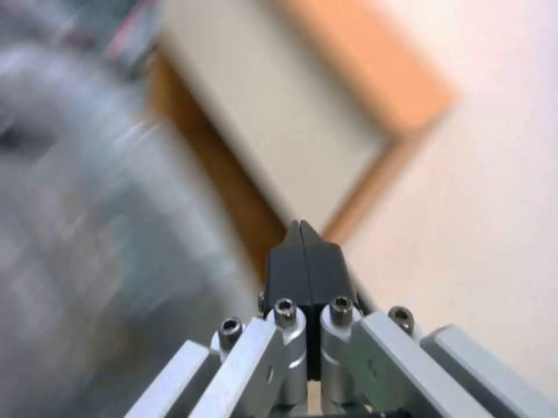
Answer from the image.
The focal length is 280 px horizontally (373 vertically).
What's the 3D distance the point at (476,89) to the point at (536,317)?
361 mm

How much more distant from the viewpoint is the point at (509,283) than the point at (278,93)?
205 mm

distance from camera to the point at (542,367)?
570 mm

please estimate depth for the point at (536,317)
552 mm

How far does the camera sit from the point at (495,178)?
534 mm

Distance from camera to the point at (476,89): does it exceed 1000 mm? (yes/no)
no

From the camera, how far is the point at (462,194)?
573 mm

